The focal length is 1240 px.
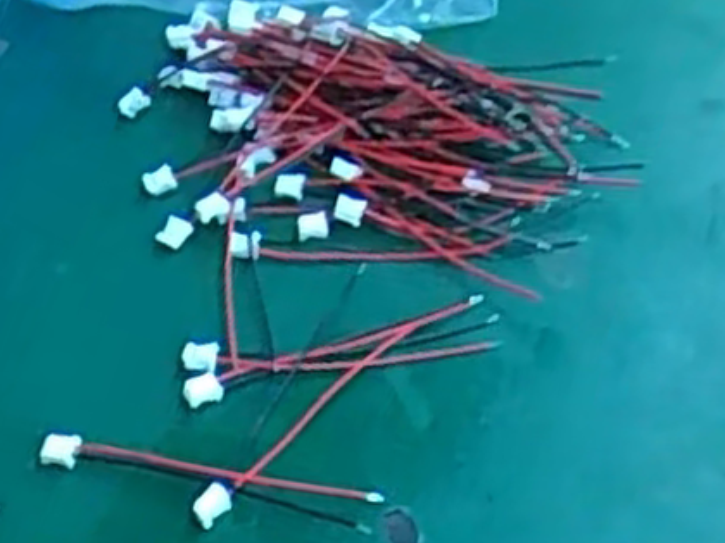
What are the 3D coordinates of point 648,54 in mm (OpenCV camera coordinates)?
(81, -62, 347)

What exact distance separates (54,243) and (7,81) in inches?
2.58

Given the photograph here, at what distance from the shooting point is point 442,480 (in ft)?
0.848

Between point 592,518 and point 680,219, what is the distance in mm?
88

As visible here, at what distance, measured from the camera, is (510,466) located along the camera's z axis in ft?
0.857

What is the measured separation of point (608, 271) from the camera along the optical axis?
0.968 ft

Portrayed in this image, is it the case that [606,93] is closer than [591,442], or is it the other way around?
[591,442]

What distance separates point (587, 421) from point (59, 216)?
140 millimetres

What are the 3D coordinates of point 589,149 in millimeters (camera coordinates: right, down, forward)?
(59, -32, 319)

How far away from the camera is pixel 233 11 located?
0.339 meters

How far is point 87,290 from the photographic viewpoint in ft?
0.982

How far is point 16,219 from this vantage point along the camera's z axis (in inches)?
12.37

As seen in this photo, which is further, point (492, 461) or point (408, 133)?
point (408, 133)

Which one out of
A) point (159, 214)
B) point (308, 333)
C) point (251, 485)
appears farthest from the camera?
point (159, 214)

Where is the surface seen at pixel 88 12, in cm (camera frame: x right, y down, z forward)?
(-7.8, -7.4, 35.4)

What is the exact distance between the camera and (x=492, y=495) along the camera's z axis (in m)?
0.257

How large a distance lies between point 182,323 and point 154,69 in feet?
0.277

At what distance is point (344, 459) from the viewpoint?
0.856ft

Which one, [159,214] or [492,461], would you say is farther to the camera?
[159,214]

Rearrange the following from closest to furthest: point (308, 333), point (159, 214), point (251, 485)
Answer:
point (251, 485) < point (308, 333) < point (159, 214)

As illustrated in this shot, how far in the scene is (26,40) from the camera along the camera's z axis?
0.355 m

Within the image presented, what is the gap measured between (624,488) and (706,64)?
14.1cm

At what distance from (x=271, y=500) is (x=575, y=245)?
0.099 m
